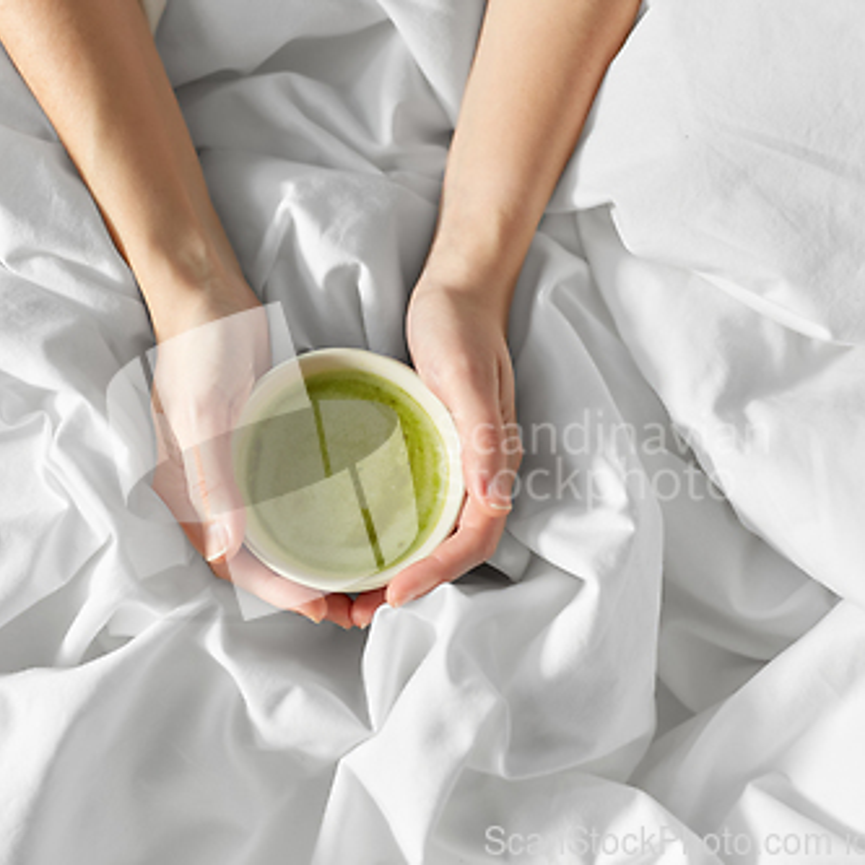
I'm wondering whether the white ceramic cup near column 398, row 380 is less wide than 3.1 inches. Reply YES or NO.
NO
